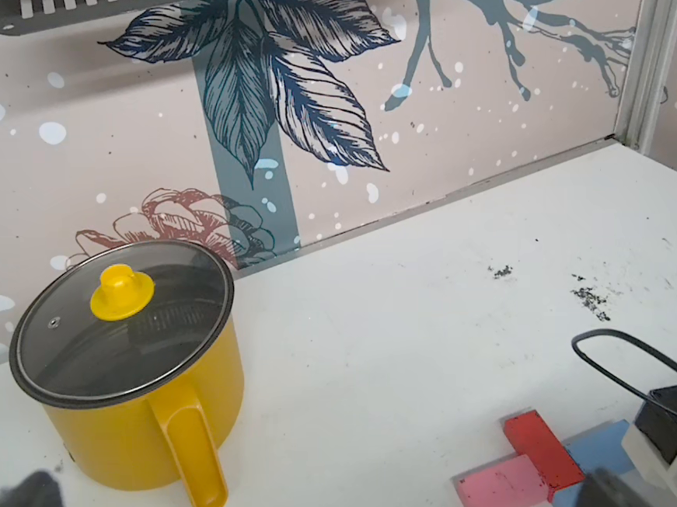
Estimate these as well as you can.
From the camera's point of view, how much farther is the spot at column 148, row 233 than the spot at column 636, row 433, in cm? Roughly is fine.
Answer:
It's 27 cm deeper.
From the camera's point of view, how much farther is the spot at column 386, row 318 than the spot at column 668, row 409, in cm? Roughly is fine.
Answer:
It's 25 cm deeper.
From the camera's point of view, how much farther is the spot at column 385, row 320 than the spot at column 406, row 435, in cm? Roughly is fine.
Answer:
It's 10 cm deeper.
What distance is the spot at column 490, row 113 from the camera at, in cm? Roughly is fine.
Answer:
74 cm.
